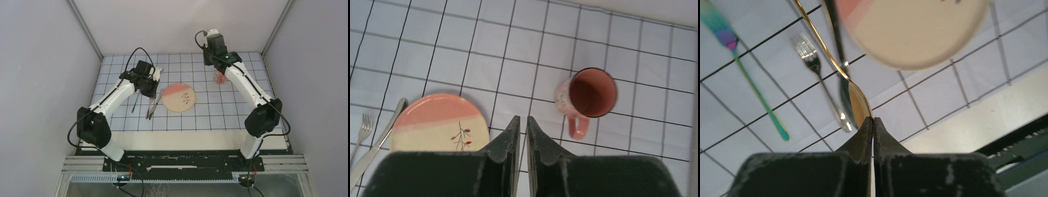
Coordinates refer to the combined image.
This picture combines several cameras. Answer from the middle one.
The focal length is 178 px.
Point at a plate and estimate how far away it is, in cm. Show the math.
Pixel: (432, 123)
Edges: (394, 122), (485, 122)
Apparent size = 485 - 394 = 91 px
Physical size ≈ 19.4 cm
Depth = focal length * physical size / apparent size = 178 * 19.4 / 91 = 37.9 cm
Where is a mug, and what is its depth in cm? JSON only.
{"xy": [592, 92], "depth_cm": 36.8}
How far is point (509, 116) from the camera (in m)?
0.41
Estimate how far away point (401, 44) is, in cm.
41.1
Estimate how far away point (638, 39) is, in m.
0.45
